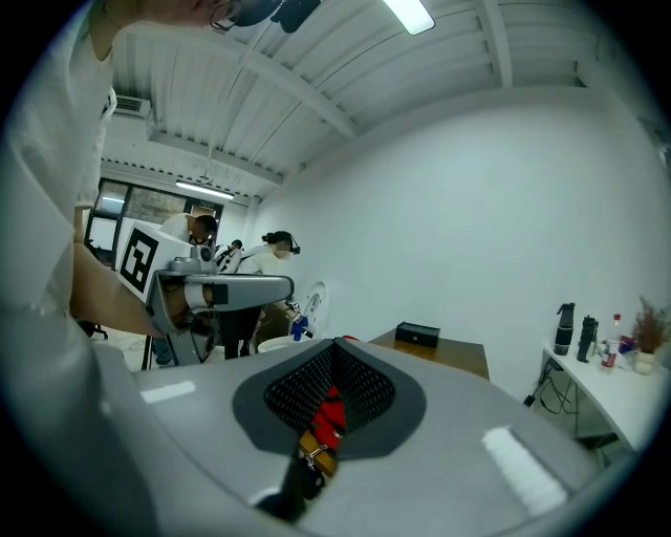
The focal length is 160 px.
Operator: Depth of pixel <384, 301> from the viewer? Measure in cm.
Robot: 113 cm
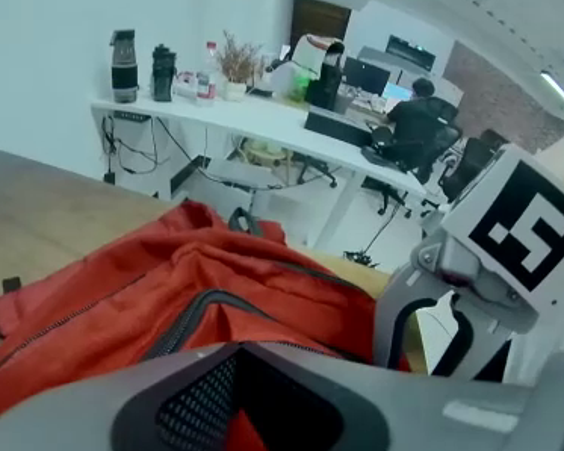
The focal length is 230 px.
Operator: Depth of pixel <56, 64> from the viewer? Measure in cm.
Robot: 38 cm
